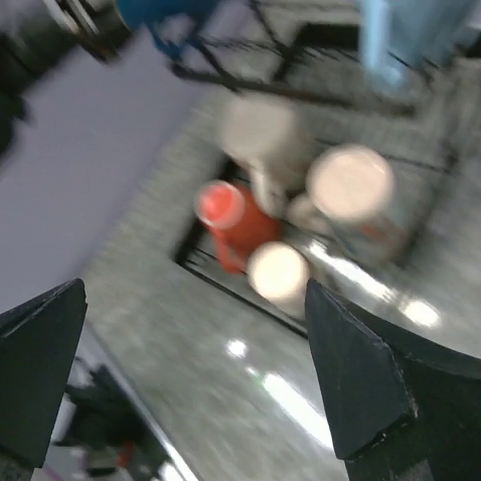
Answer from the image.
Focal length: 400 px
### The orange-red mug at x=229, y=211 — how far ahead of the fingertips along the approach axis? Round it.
0.25 metres in the pointing direction.

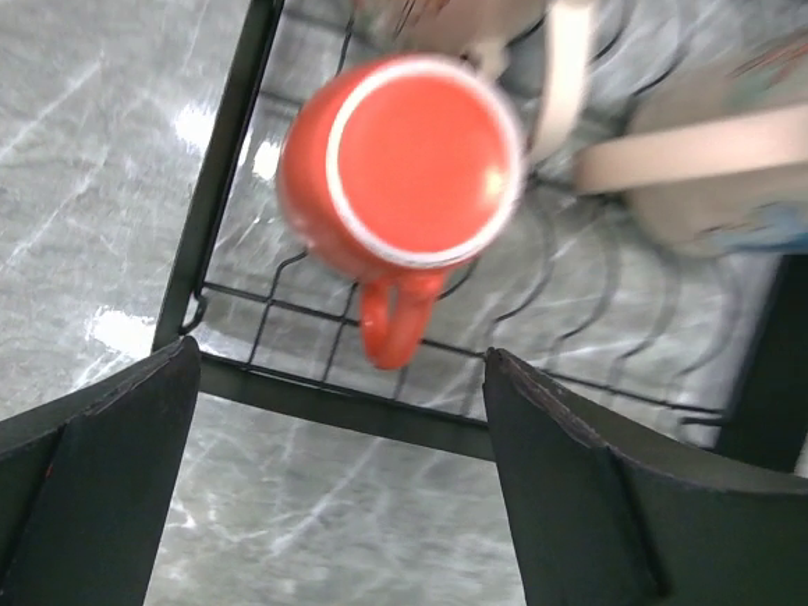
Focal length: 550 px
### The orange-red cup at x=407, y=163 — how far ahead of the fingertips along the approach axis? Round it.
0.04 metres in the pointing direction.

